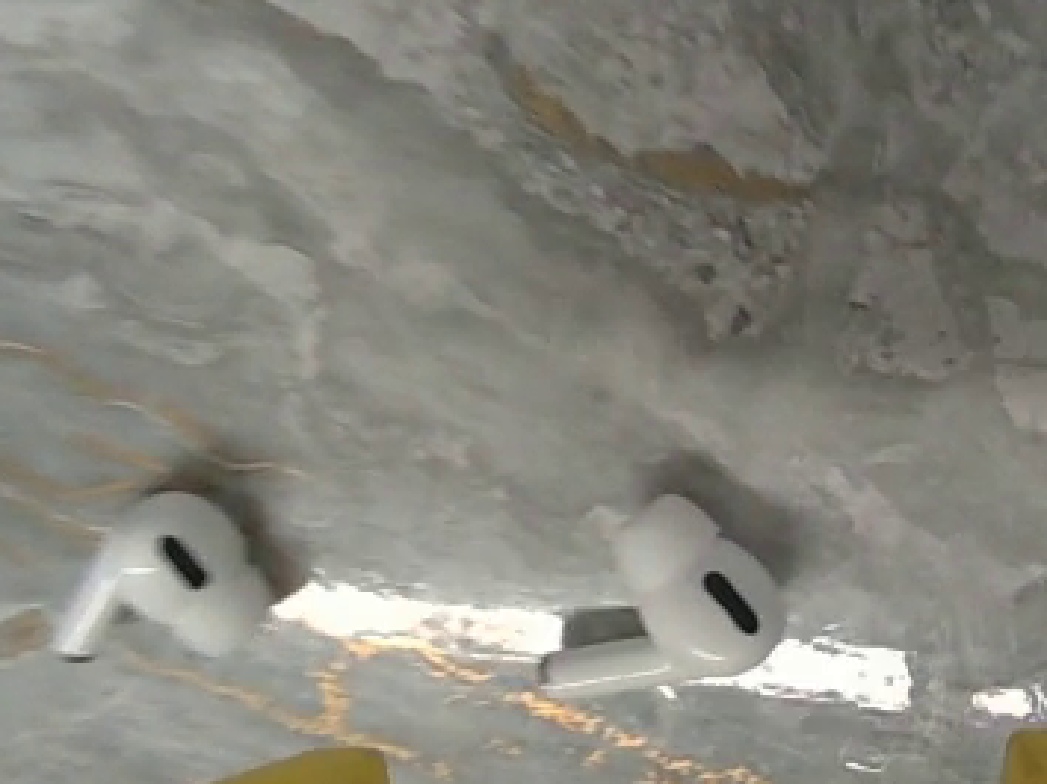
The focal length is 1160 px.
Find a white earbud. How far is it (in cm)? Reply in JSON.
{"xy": [170, 563], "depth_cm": 13.8}
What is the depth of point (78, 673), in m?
0.162
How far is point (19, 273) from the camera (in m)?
0.148
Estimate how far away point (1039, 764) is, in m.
0.085
